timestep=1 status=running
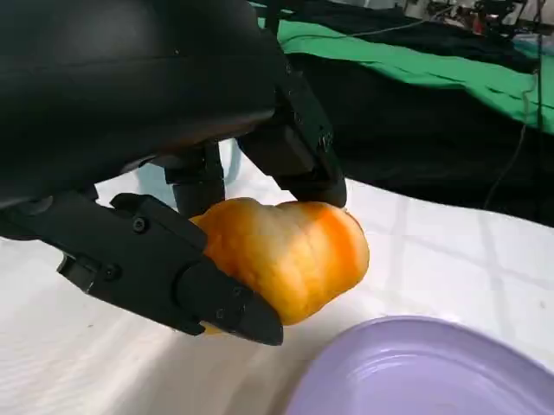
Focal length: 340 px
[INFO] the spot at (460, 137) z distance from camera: 56.5 centimeters
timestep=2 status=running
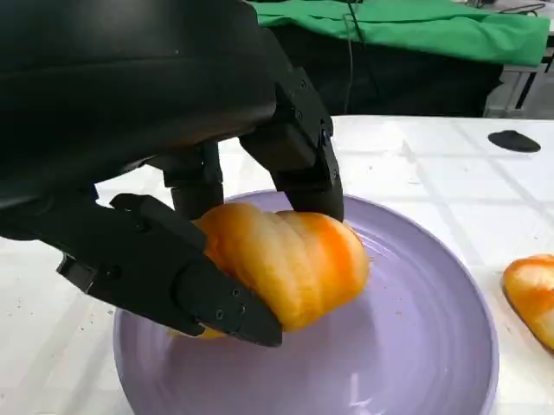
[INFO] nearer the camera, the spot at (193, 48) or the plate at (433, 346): the spot at (193, 48)
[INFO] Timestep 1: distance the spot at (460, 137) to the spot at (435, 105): 7.0 centimeters
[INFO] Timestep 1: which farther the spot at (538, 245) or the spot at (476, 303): the spot at (538, 245)
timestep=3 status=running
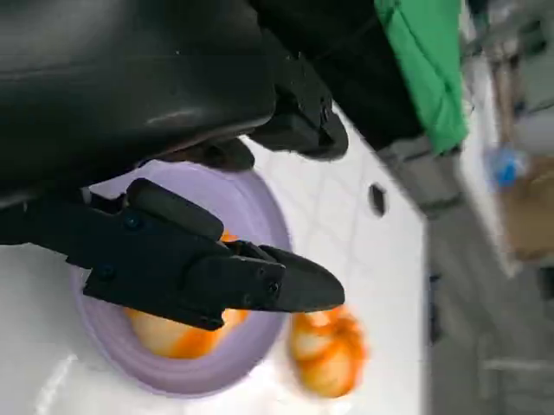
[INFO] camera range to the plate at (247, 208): 32.9 centimeters
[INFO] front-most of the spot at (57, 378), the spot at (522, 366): the spot at (57, 378)
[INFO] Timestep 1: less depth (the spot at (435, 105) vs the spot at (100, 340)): the spot at (100, 340)
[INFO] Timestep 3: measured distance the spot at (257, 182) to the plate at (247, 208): 2.7 centimeters
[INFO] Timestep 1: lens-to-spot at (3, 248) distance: 25.3 centimeters
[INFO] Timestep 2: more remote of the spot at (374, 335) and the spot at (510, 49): the spot at (510, 49)
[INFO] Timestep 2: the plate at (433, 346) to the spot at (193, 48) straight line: 18.4 centimeters
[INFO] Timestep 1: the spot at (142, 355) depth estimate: 20.3 centimeters
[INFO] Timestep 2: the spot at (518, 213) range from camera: 30.0 centimeters
